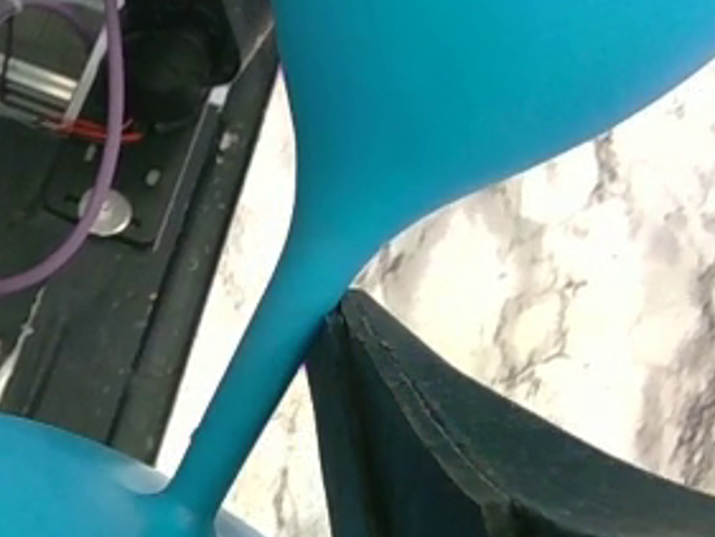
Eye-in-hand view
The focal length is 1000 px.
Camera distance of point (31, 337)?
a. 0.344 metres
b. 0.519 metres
b.
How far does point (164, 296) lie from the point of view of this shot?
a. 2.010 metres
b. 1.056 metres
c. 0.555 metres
c.
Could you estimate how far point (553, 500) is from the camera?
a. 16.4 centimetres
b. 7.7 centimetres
b.
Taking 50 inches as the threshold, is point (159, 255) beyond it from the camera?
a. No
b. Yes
a.
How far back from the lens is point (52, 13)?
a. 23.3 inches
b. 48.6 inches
a.
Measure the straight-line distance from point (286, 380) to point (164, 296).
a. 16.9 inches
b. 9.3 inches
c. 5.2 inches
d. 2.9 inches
a.
